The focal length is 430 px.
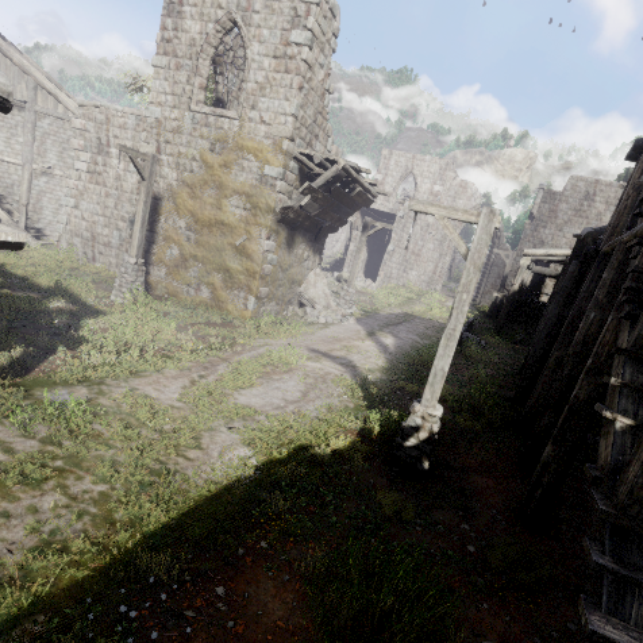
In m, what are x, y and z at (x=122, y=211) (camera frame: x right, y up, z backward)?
(-8.66, 4.70, -19.71)

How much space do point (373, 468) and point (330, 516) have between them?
1902 mm

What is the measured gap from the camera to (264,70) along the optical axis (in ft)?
51.3

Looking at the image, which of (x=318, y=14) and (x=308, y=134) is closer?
(x=318, y=14)

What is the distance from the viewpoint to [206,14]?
16276mm

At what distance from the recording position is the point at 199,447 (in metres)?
6.71

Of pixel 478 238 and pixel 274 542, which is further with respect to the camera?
pixel 478 238

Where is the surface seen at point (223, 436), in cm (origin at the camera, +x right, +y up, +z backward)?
(-165, -198, -722)

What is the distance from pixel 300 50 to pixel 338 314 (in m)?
9.78

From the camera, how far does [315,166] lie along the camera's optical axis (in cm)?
1782

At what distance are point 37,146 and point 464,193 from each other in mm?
29445

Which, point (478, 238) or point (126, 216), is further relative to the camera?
point (126, 216)

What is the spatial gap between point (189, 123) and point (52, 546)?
52.0 feet

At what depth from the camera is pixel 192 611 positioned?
12.9 feet

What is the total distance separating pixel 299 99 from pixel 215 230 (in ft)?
17.5

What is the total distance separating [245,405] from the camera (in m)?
8.59

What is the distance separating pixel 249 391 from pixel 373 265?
3111cm

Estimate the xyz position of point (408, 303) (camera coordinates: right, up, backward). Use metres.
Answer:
(5.94, 1.13, -29.30)

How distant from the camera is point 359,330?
60.7 feet

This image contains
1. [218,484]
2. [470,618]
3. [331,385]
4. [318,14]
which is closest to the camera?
[470,618]

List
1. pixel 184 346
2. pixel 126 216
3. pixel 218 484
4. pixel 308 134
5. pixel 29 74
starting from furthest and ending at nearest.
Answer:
pixel 29 74, pixel 126 216, pixel 308 134, pixel 184 346, pixel 218 484

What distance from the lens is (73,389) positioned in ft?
25.4

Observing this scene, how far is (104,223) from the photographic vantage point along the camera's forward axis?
791 inches
